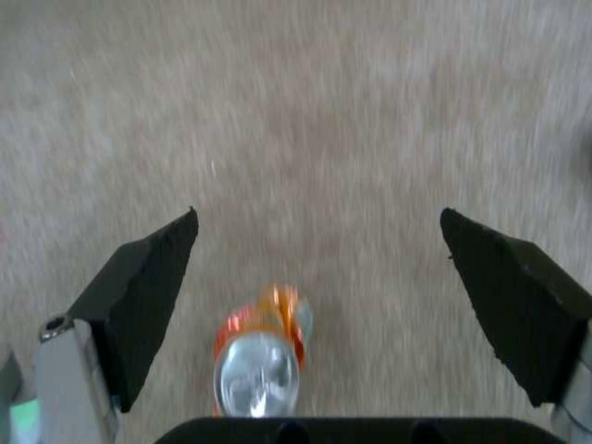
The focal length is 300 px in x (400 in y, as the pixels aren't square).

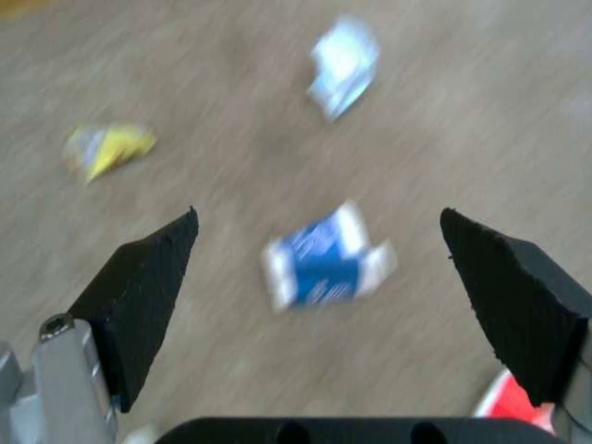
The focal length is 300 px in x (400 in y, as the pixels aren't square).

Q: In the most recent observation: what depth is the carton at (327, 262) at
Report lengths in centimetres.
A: 31.9 cm
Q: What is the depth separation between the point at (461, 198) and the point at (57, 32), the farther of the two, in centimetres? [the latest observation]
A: 10.8 cm
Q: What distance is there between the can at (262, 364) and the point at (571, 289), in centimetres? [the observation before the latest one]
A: 14.6 cm
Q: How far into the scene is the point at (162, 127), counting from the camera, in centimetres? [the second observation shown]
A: 42.3 cm
